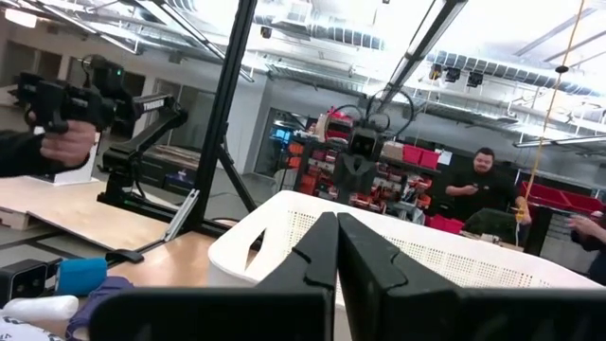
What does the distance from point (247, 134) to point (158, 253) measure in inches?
167.80

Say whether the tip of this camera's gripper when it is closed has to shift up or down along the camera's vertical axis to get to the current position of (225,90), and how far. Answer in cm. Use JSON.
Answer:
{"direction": "up", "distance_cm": 21.9}

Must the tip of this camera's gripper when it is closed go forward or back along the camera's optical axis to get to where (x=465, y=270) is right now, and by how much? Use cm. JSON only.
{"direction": "forward", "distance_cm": 29.4}

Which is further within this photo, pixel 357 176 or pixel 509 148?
pixel 509 148

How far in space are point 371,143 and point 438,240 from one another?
22.1 centimetres

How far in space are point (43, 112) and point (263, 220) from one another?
15.83 inches

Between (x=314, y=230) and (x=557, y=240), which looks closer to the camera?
(x=314, y=230)

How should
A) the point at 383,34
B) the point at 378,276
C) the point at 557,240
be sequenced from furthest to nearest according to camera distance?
the point at 383,34
the point at 557,240
the point at 378,276

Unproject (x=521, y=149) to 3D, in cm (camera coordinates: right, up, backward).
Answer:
(302.0, 31.3, -423.4)

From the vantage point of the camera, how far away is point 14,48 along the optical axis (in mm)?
4380

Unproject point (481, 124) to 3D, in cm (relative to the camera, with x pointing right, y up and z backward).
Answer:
(249.7, 66.5, -429.8)

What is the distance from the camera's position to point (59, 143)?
1.587 ft

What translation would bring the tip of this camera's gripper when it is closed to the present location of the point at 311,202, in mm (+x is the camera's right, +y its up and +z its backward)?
(-1, -23, -308)

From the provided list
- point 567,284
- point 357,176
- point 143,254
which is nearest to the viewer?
point 567,284

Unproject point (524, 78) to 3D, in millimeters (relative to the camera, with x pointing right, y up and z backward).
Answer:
(2369, 1009, -3275)

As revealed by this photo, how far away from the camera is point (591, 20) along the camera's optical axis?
262.8cm

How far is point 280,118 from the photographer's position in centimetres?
475.1

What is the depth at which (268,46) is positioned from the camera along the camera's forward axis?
414.3 centimetres

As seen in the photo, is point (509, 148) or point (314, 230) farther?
point (509, 148)

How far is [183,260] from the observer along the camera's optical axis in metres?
0.632

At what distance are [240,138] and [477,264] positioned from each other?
4603 millimetres

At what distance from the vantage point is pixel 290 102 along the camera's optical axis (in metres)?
4.743

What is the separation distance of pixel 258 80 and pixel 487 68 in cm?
309.6

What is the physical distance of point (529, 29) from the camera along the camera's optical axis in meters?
2.844

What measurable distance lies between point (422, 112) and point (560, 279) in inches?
172.86

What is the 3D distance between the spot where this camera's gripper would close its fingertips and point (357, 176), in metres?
0.404

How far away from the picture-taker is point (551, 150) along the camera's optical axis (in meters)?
4.158
